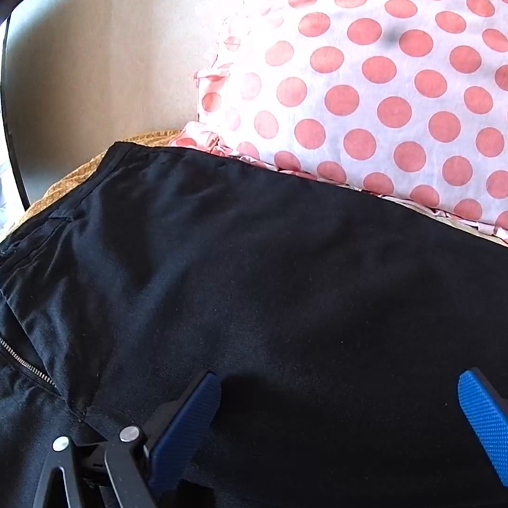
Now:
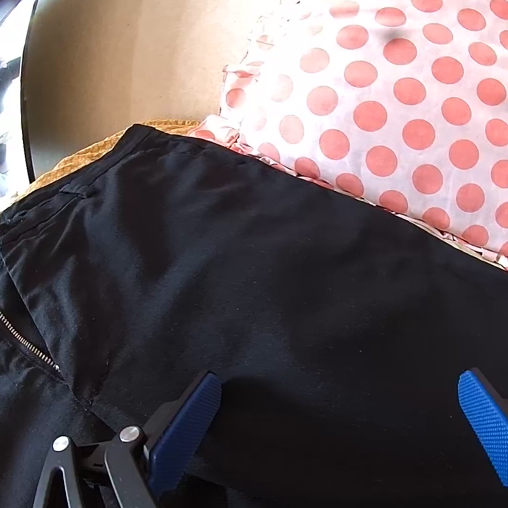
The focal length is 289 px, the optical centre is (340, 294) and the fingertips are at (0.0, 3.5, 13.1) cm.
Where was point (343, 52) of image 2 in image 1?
[307, 40]
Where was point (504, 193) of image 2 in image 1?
[492, 162]
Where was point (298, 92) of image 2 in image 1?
[267, 86]
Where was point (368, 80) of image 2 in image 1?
[335, 65]
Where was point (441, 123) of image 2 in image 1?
[416, 97]
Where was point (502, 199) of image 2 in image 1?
[491, 169]
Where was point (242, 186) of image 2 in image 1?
[222, 188]
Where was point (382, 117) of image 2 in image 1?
[354, 100]
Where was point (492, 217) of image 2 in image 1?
[483, 189]
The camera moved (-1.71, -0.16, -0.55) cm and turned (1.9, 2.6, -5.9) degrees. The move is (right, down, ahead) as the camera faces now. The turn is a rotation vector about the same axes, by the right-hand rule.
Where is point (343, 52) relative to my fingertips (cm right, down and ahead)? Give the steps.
Same point in image 1: (307, 40)
Lens distortion: too large to triangulate
Depth ≈ 18.6 cm
Right of the camera ≈ 0.3 cm
Down from the camera ≈ -21.1 cm
From the fingertips = (right, down, depth) - fingertips = (0.3, -21.1, 18.6) - (0.0, 3.5, 13.1) = (0.3, -24.6, 5.5) cm
Between the fingers? no
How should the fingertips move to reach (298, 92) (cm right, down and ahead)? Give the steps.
Same point in image 1: (267, 86)
Lens distortion: too large to triangulate
Depth ≈ 21.0 cm
Right of the camera ≈ -3.7 cm
Down from the camera ≈ -18.0 cm
From the fingertips = (right, down, depth) - fingertips = (-3.7, -18.0, 21.0) - (0.0, 3.5, 13.1) = (-3.7, -21.5, 7.9) cm
Between the fingers? no
